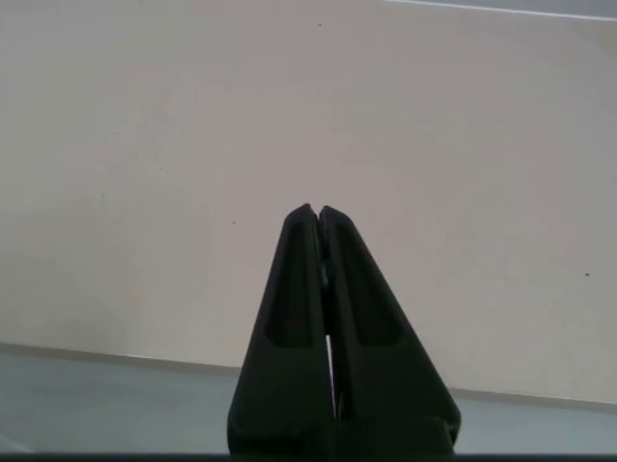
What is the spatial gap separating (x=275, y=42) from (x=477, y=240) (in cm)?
30.3

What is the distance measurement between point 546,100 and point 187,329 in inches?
16.41

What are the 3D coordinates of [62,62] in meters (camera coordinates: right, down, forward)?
(-0.247, -0.170, 0.409)

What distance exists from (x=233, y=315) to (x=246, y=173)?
12.4 cm

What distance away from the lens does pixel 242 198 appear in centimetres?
32.7

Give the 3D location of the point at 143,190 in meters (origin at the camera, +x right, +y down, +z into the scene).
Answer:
(-0.129, -0.031, 0.322)

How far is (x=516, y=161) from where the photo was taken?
0.382m

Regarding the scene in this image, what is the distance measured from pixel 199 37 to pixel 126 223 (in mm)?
256

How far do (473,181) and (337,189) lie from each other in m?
0.119

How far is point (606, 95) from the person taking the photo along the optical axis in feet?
1.490

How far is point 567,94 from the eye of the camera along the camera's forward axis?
45.0cm

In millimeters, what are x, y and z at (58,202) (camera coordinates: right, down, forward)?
(-189, -22, 308)

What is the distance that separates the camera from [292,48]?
459 millimetres

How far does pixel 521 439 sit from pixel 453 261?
0.131 m

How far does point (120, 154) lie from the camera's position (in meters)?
0.341

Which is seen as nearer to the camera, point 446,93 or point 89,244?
point 89,244

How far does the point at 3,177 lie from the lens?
0.316 m

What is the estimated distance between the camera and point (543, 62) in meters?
0.486

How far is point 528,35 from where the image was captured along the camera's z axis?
0.522 metres

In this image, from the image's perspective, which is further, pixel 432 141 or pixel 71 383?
pixel 432 141
